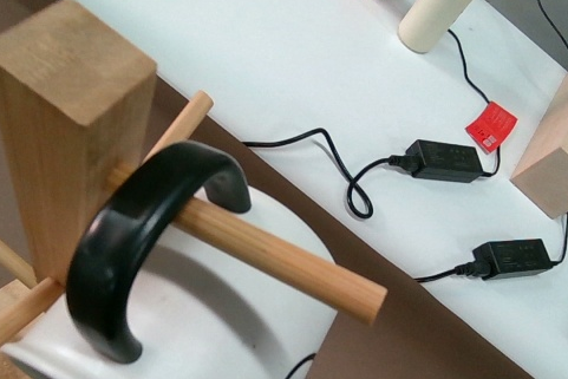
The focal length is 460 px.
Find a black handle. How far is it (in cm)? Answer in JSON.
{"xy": [123, 233], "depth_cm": 10.1}
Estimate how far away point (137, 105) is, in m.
0.106
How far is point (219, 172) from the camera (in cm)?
12.1
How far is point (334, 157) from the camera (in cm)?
59.4
